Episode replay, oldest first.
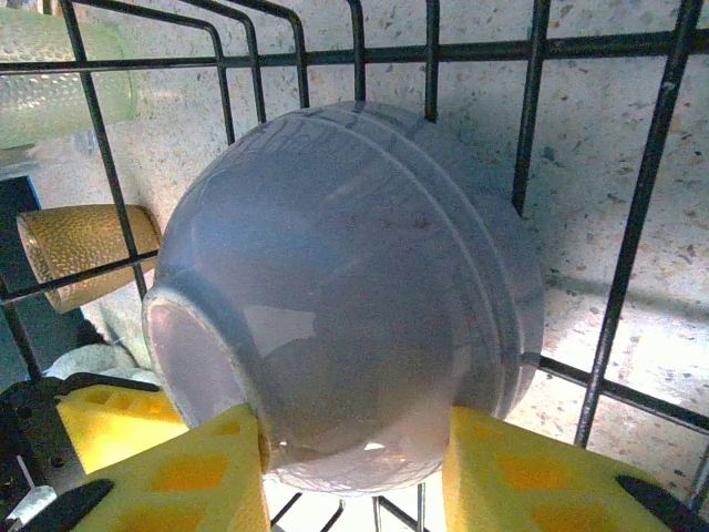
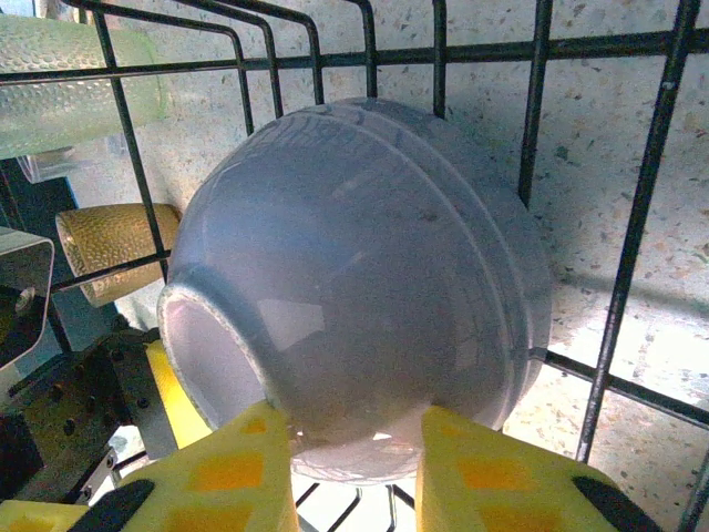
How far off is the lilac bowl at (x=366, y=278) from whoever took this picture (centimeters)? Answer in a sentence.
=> From the viewpoint of this photo, the lilac bowl at (x=366, y=278) is 8.8 cm away.
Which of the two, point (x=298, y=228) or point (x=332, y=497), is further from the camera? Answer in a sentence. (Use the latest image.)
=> From the camera's viewpoint, the farther of point (x=298, y=228) and point (x=332, y=497) is point (x=332, y=497).
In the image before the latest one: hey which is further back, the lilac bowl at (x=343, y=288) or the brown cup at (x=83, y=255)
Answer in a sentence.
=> From the camera's viewpoint, the farther of the lilac bowl at (x=343, y=288) and the brown cup at (x=83, y=255) is the brown cup.
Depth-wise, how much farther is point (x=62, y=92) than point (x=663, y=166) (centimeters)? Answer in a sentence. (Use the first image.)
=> Point (x=62, y=92) is more remote from the camera than point (x=663, y=166) by 14.6 cm.
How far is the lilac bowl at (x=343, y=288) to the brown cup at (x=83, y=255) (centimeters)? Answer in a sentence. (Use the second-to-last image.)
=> The estimated distance from the brown cup at (x=83, y=255) to the lilac bowl at (x=343, y=288) is 27.9 cm.
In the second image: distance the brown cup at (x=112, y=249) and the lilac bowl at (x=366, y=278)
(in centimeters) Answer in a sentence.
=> The brown cup at (x=112, y=249) and the lilac bowl at (x=366, y=278) sit about 27.8 cm from each other.
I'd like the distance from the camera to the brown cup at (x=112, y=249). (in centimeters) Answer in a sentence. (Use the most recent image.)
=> Looking through the camera, the brown cup at (x=112, y=249) is about 30.5 cm away.
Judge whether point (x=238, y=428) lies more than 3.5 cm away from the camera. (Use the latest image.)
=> yes
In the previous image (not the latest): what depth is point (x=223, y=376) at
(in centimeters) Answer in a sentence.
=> Relative to the camera, point (x=223, y=376) sits at a depth of 9.0 cm.
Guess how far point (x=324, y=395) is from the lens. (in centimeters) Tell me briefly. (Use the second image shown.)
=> Point (x=324, y=395) sits 9.0 cm from the camera.
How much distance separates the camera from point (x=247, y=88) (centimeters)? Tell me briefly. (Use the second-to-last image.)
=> Point (x=247, y=88) lies at roughly 20.2 cm from the camera.
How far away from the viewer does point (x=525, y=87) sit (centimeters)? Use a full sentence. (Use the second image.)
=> The distance between the camera and point (x=525, y=87) comes out to 12.2 cm.
